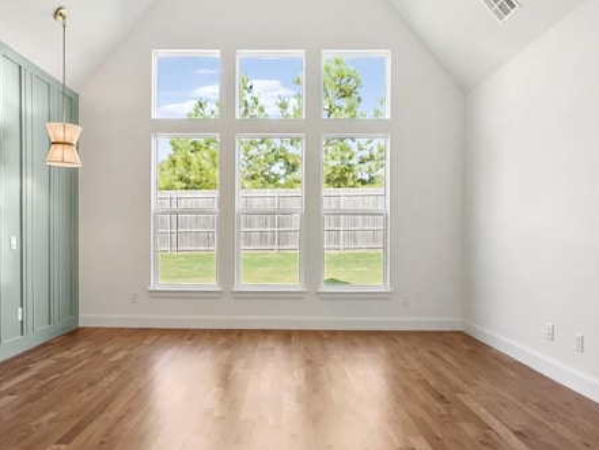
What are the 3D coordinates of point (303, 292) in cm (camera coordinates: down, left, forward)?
(80, -4, 588)

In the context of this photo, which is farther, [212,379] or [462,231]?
[462,231]

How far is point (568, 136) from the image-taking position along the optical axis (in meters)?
3.88

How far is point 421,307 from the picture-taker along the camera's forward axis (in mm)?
5906

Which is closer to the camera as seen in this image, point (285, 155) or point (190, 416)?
point (190, 416)

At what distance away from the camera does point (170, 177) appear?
6009mm

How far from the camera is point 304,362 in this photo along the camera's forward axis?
429cm

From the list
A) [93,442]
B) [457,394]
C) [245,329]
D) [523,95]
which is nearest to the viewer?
[93,442]

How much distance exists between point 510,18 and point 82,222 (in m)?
4.86

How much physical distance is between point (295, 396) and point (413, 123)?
3.80 m

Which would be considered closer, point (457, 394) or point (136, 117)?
point (457, 394)

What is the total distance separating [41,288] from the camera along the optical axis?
4903 mm

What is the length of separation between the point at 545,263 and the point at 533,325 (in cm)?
56

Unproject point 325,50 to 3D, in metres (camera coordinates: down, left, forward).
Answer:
(-2.04, -0.30, 6.02)

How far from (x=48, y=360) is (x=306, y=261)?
292cm

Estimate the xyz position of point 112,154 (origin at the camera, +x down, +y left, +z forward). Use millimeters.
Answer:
(-827, 2207, 5860)

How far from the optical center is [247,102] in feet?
19.9

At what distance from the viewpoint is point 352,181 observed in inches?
239

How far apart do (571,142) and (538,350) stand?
66.3 inches

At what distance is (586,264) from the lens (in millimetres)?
3596

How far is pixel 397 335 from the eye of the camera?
5620 mm

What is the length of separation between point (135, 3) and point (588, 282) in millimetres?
5124

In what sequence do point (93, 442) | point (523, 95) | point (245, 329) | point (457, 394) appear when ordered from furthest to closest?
point (245, 329) > point (523, 95) > point (457, 394) > point (93, 442)
